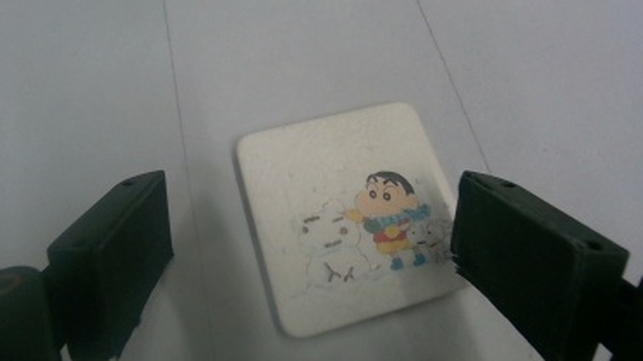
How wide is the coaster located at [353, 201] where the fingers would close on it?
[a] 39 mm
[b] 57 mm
[b]
